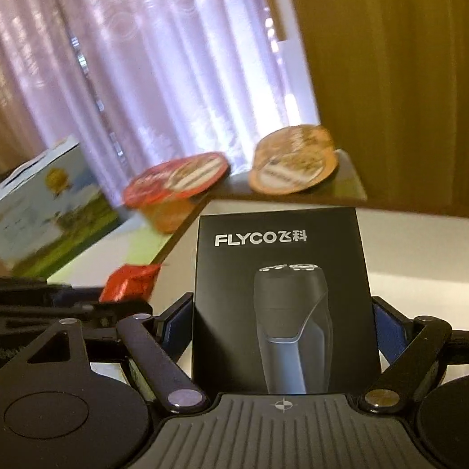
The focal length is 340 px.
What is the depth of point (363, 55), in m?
0.543
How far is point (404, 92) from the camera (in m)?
0.590
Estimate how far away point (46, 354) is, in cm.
6.6
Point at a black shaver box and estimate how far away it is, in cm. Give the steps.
Pixel: (284, 300)
Opposite edges: (195, 304), (370, 300)
Apparent size = √((370 − 195)² + (304 − 300)²) = 175 px
Physical size ≈ 6.6 cm
Distance = focal length × physical size / apparent size = 340 × 6.6 / 175 = 12.8 cm
